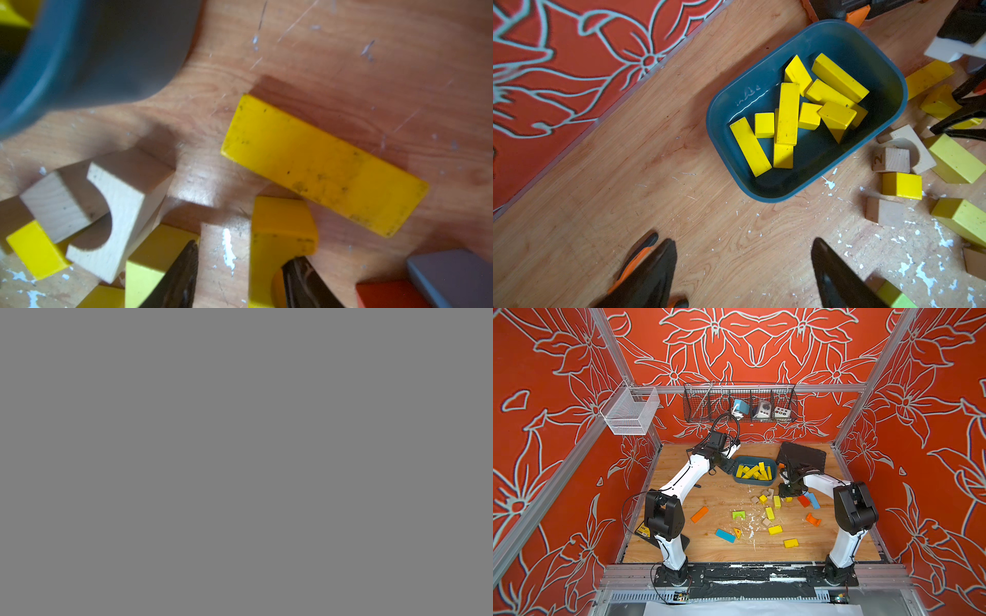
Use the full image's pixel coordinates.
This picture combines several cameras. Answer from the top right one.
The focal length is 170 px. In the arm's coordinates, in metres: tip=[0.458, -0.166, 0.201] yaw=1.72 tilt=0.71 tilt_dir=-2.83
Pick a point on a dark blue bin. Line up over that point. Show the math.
Dark blue bin: at (786, 191)
Going straight down, the gripper lands at: (758, 211)
Offset right in the image ≈ 0.039 m
Offset up in the image ≈ 0.028 m
Image right, in the arm's axes = (cos(yaw), sin(yaw)) = (cos(1.72), sin(1.72)) = (-0.149, 0.989)
Image up, in the arm's axes = (-sin(yaw), cos(yaw)) = (-0.989, -0.149)
Move = offset right × image right + offset up × image up = 0.039 × (-0.149, 0.989) + 0.028 × (-0.989, -0.149) = (-0.034, 0.034) m
New position = tip + move = (0.458, -0.166) + (-0.034, 0.034) = (0.424, -0.132) m
Distance to move = √((-0.034)² + 0.034²) = 0.048 m
Lined up to begin with (within 0.02 m)? 0.048 ≥ 0.02, so no
